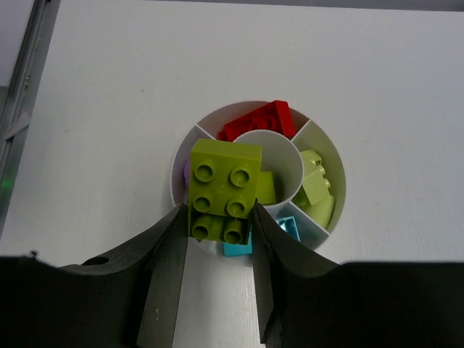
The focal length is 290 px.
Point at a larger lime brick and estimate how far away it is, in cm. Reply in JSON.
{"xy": [225, 168], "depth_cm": 12.5}
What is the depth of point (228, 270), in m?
0.304
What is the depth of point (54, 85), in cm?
36.5
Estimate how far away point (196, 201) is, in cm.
13.2
